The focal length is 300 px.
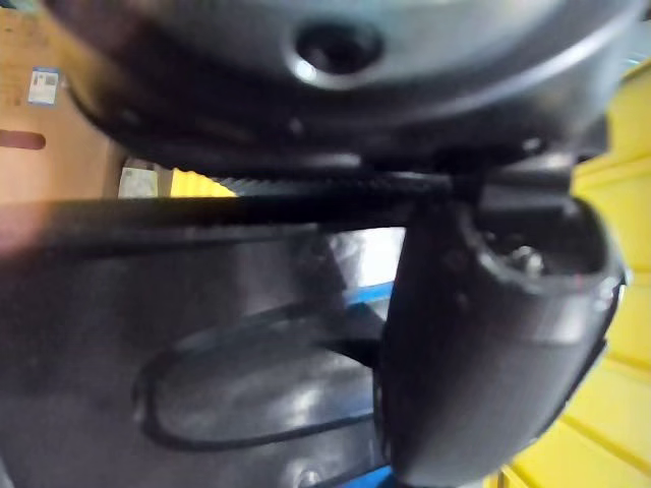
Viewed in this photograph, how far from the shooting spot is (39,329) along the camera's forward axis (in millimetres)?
70

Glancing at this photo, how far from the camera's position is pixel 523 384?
0.051 meters

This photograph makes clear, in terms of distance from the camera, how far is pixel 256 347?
0.281 feet

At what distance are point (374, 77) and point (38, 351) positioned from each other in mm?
94

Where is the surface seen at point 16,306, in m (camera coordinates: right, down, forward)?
(-0.073, 0.010, 0.067)

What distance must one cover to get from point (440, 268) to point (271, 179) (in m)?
0.035

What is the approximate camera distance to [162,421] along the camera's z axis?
0.085 metres

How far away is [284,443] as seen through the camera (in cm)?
9.8

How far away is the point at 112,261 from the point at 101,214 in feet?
0.036

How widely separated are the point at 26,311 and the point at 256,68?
76mm

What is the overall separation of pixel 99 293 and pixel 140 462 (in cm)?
5.3

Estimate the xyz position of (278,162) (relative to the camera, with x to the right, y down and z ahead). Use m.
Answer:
(-0.010, -0.016, 0.050)

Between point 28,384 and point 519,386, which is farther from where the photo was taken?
point 28,384

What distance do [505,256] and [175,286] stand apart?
0.072 meters

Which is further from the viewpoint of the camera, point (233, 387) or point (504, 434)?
point (233, 387)

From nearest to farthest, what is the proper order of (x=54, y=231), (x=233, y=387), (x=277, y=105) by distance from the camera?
1. (x=277, y=105)
2. (x=54, y=231)
3. (x=233, y=387)

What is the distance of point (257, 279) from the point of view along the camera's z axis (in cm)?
7.9

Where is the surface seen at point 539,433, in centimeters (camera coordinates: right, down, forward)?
(3.9, 3.3, 5.8)

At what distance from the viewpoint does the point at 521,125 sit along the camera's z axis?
44 millimetres

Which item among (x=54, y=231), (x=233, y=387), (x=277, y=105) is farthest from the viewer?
(x=233, y=387)

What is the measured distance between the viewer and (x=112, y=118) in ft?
0.159

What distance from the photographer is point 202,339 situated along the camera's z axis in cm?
8.1

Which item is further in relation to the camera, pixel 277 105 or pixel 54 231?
pixel 54 231
